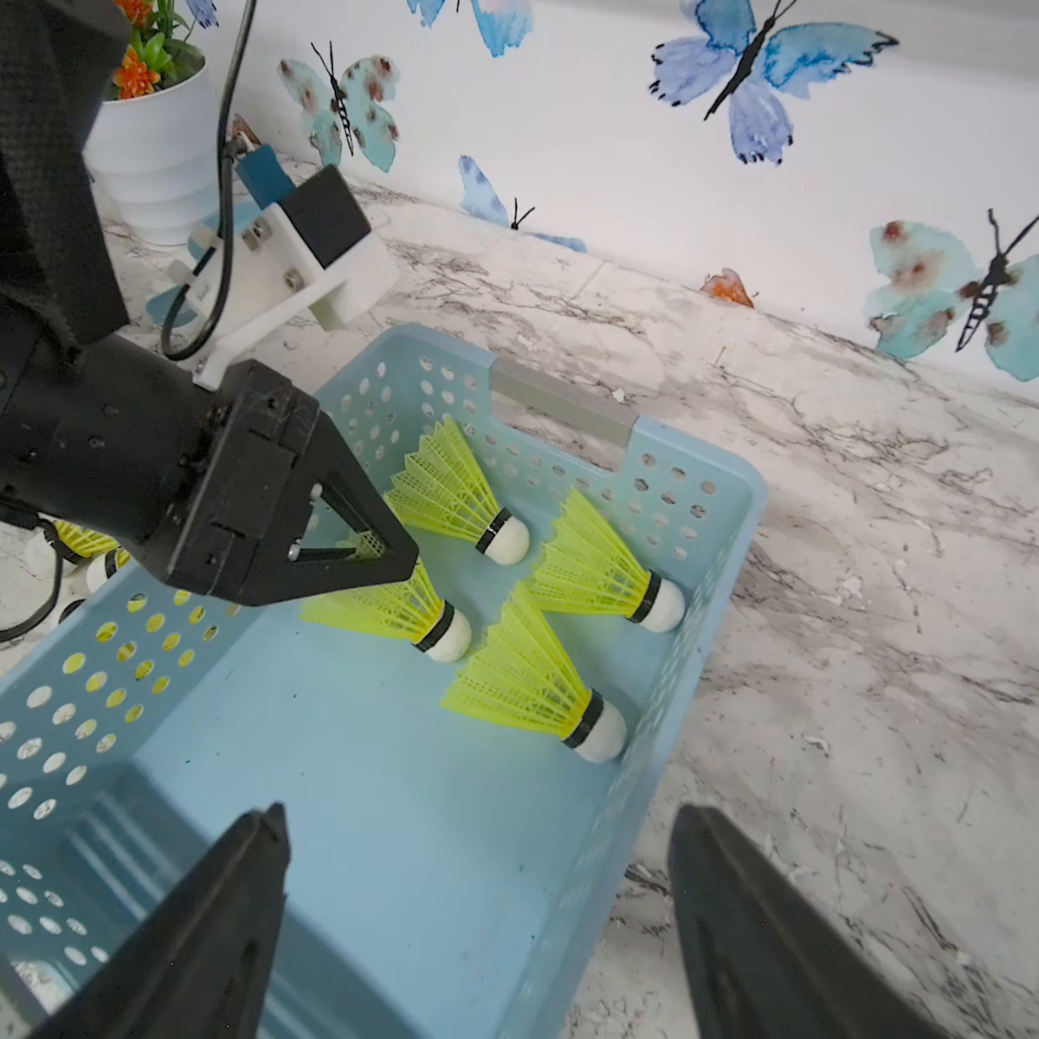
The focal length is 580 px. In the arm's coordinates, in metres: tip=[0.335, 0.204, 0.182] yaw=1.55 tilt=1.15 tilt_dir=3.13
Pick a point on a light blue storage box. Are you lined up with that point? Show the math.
Light blue storage box: pixel (461, 835)
Spot straight below the gripper: (470, 954)
Gap right in the image ≈ -0.004 m
Gap up in the image ≈ 0.039 m
Image right, in the arm's axes = (cos(yaw), sin(yaw)) = (cos(1.55), sin(1.55)) = (0.021, 1.000)
Image up, in the arm's axes = (-sin(yaw), cos(yaw)) = (-1.000, 0.021)
Move = gap right * image right + gap up * image up = -0.004 * (0.021, 1.000) + 0.039 * (-1.000, 0.021) = (-0.039, -0.003) m
New position = tip + move = (0.335, 0.204) + (-0.039, -0.003) = (0.296, 0.201) m
Length of the move = sqrt((-0.039)^2 + (-0.003)^2) = 0.039 m
Lined up (within 0.02 m)? 0.039 >= 0.02, so no
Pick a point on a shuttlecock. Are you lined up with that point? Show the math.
Shuttlecock: pixel (438, 495)
Spot straight below the gripper: (470, 954)
Gap right in the image ≈ -0.017 m
Gap up in the image ≈ 0.182 m
Image right, in the arm's axes = (cos(yaw), sin(yaw)) = (cos(1.55), sin(1.55)) = (0.021, 1.000)
Image up, in the arm's axes = (-sin(yaw), cos(yaw)) = (-1.000, 0.021)
Move = gap right * image right + gap up * image up = -0.017 * (0.021, 1.000) + 0.182 * (-1.000, 0.021) = (-0.182, -0.013) m
New position = tip + move = (0.335, 0.204) + (-0.182, -0.013) = (0.153, 0.191) m
Length of the move = sqrt((-0.182)^2 + (-0.013)^2) = 0.182 m
Lined up (within 0.02 m)? 0.182 >= 0.02, so no
